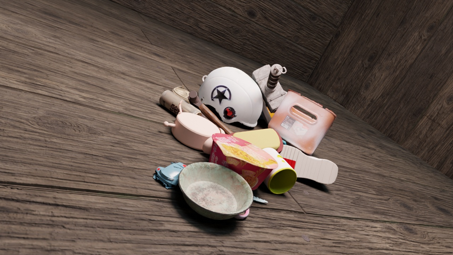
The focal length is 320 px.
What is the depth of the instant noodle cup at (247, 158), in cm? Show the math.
Edge pixels: (211, 136), (268, 174)
Real size ~ 16.9 cm
Size in pixels = sqrt((268 - 211)**2 + (174 - 136)**2) = 69 px
Distance = focal length * real size / size in pixels = 320 * 16.9 / 69 = 78.4 cm
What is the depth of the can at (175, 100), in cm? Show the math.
Edge pixels: (165, 90), (201, 115)
Real size ~ 13.9 cm
Size in pixels = sqrt((201 - 165)**2 + (115 - 90)**2) = 44 px
Distance = focal length * real size / size in pixels = 320 * 13.9 / 44 = 101.1 cm
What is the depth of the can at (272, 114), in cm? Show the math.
Edge pixels: (284, 90), (269, 117)
Real size ~ 13.9 cm
Size in pixels = sqrt((284 - 269)**2 + (117 - 90)**2) = 31 px
Distance = focal length * real size / size in pixels = 320 * 13.9 / 31 = 143.5 cm
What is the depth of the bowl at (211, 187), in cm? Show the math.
Edge pixels: (181, 190), (252, 190)
Real size ~ 14.5 cm
Size in pixels = 252 - 181 = 71 px
Distance = focal length * real size / size in pixels = 320 * 14.5 / 71 = 65.4 cm
